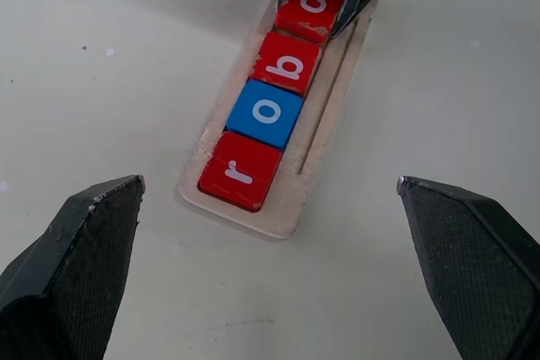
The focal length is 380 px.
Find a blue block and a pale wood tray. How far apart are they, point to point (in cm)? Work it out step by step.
Blue block: pixel (263, 115), depth ≈ 18.7 cm
Pale wood tray: pixel (277, 221), depth ≈ 17.3 cm
Difference in the image plane ≈ 5.1 cm
Depth difference = 18.7 - 17.3 = 1.4 cm
Distance = √(difference in the image plane² + depth difference²) = √(5.1² + 1.4²) = 5.3 cm
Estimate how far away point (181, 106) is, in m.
0.20
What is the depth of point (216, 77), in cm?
20.7
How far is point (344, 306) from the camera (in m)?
0.16
